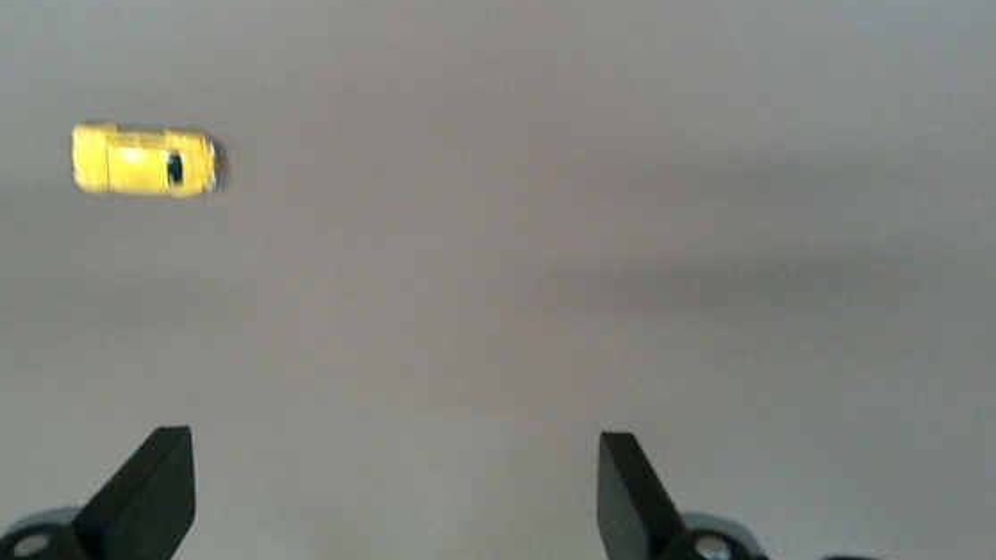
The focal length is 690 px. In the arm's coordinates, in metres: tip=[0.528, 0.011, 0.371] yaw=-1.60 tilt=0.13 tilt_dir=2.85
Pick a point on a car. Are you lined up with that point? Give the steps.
Car: at (143, 161)
Spot straight below the gripper: (444, 157)
Error right in the image ≈ -0.217 m
Error up in the image ≈ 0.004 m
Image right, in the arm's axes = (cos(yaw), sin(yaw)) = (cos(-1.60), sin(-1.60)) = (-0.029, -1.000)
Image up, in the arm's axes = (-sin(yaw), cos(yaw)) = (1.000, -0.029)
Move = error right × image right + error up × image up = -0.217 × (-0.029, -1.000) + 0.004 × (1.000, -0.029) = (0.010, 0.217) m
New position = tip + move = (0.528, 0.011) + (0.010, 0.217) = (0.538, 0.228) m
Distance to move = √(0.010² + 0.217²) = 0.217 m
Lined up (within 0.02 m)? 0.217 ≥ 0.02, so no
